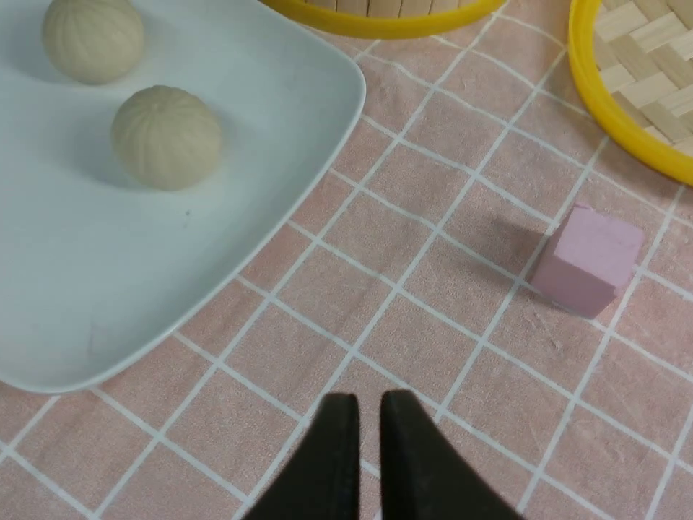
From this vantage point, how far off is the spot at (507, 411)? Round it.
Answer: The camera is 0.30 meters from the spot at (507, 411).
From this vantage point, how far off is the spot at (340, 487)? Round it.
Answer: The camera is 0.08 meters from the spot at (340, 487).
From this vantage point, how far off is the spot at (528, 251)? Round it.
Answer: The camera is 0.34 meters from the spot at (528, 251).
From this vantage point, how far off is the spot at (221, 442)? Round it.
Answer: The camera is 0.28 meters from the spot at (221, 442).
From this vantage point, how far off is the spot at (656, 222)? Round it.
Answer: The camera is 0.35 meters from the spot at (656, 222).
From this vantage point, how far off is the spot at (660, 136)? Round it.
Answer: The camera is 0.37 meters from the spot at (660, 136).
